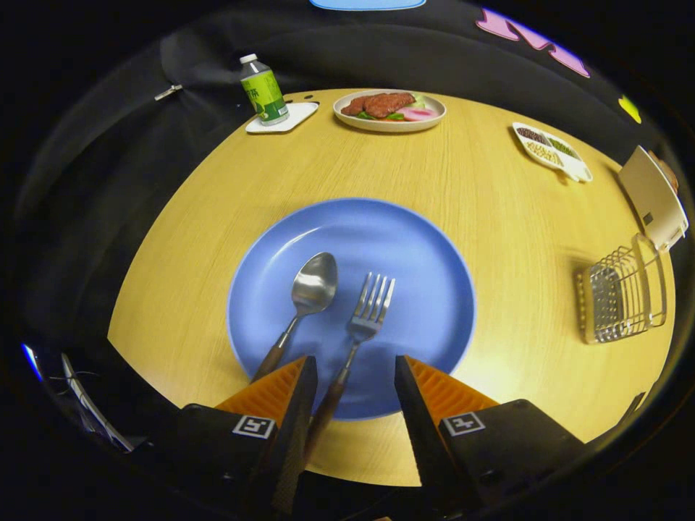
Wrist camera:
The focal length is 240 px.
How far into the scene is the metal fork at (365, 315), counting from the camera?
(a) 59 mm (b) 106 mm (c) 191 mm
c
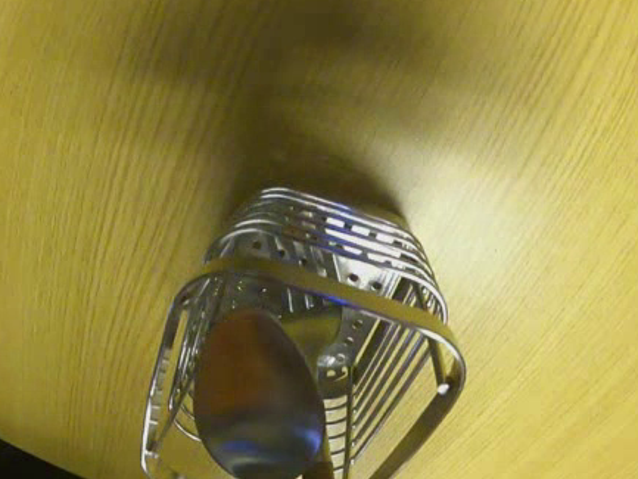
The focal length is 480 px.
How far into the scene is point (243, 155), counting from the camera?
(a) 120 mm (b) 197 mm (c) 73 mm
b
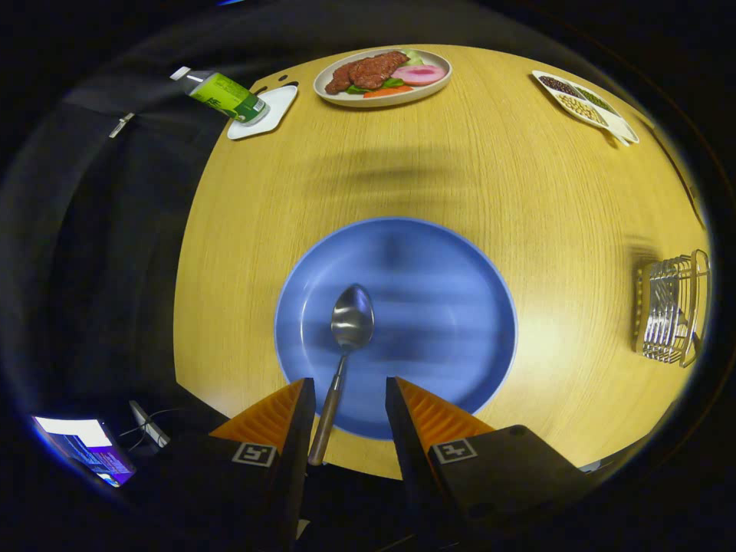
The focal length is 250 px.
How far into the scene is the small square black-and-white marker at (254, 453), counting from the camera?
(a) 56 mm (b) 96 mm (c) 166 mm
a
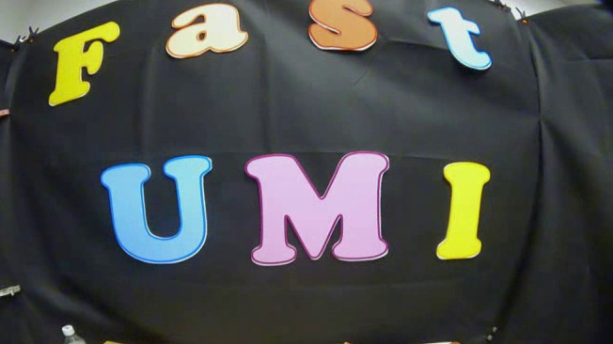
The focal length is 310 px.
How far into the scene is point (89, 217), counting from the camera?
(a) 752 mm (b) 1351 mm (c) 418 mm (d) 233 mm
a
